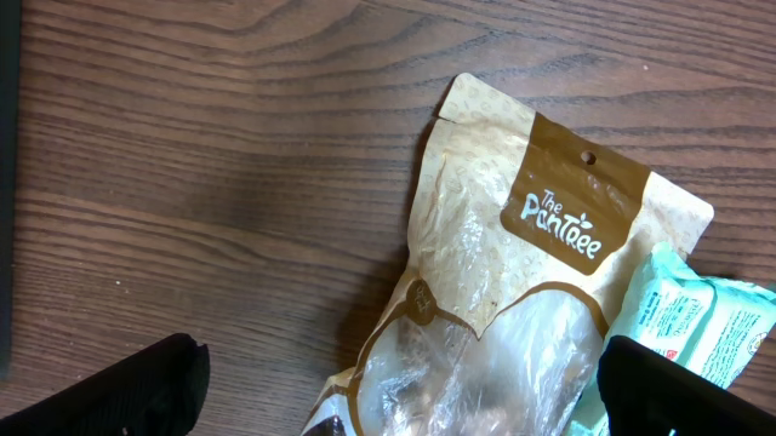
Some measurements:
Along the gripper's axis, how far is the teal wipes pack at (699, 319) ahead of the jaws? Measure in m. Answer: 0.072 m
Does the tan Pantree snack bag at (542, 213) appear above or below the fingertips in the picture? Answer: Above
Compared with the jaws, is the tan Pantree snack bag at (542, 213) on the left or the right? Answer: Right
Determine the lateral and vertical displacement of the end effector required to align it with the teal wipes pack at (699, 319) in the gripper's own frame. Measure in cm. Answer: Right 14.5 cm / down 4.9 cm
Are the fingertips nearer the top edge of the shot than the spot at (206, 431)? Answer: Yes
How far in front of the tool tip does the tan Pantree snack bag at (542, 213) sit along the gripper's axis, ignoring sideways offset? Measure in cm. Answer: 9.4 cm
